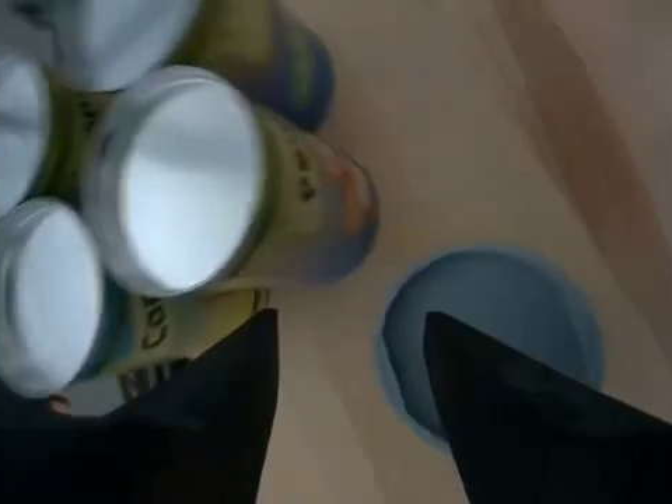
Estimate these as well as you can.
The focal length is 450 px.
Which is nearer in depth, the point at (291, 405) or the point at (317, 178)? The point at (317, 178)
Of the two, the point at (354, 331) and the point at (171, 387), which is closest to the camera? The point at (171, 387)
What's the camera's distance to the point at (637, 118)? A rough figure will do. Approx. 21 centimeters
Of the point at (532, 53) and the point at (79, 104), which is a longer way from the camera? The point at (532, 53)
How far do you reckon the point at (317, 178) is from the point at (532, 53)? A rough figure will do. Approx. 15 centimeters
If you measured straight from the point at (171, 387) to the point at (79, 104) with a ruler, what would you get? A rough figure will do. Approx. 15 centimeters
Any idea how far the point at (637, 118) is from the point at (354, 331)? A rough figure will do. Approx. 16 centimeters
